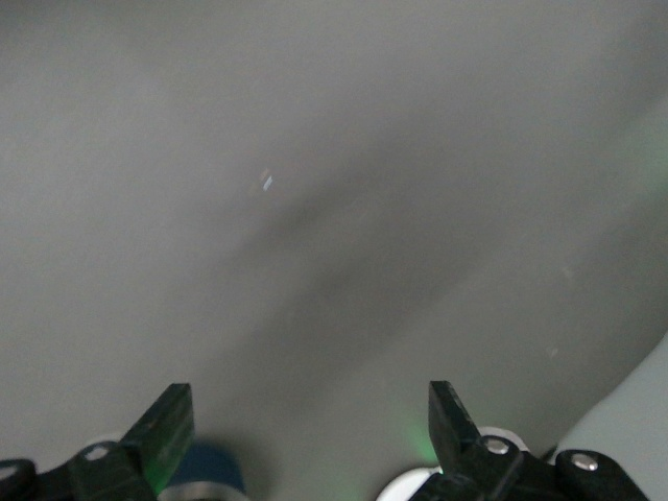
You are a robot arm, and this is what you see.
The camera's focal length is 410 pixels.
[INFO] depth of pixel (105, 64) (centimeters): 37
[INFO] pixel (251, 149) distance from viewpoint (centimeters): 44
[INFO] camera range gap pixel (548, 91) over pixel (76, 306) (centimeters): 15
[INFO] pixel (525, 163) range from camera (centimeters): 59
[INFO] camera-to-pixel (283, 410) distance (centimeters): 54
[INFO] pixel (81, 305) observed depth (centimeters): 42
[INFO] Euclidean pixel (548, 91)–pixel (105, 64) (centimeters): 55
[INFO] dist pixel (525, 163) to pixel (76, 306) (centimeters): 60
